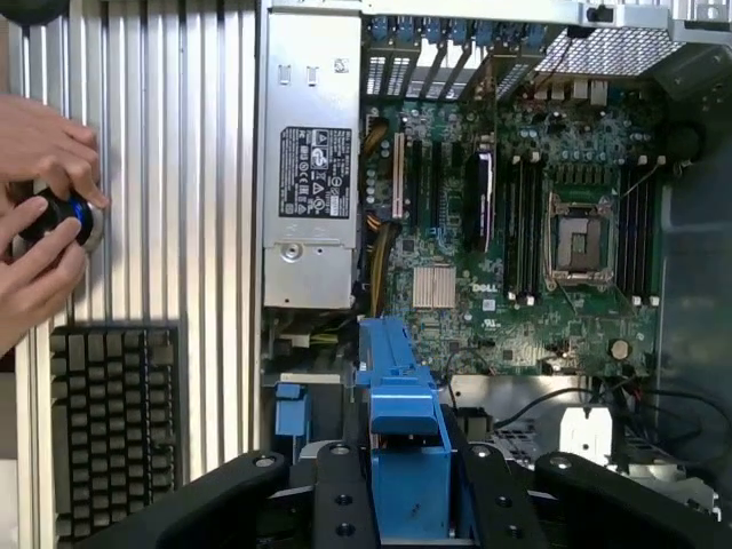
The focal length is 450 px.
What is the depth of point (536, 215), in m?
0.472
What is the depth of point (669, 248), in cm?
47.2
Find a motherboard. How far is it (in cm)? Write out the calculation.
Location: (524, 263)
Edges: (513, 102), (513, 374)
Apparent size = 374 − 102 = 272 px
Actual size ≈ 28.9 cm
Distance from the camera = focal length × actual size / apparent size = 450 × 28.9 / 272 = 47.8 cm
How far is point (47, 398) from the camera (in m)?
0.486
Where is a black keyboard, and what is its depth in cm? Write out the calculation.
Location: (112, 388)
Edges: (53, 437), (175, 435)
Apparent size = √((175 − 53)² + (437 − 435)²) = 122 px
Actual size ≈ 12.2 cm
Distance from the camera = focal length × actual size / apparent size = 450 × 12.2 / 122 = 45.0 cm
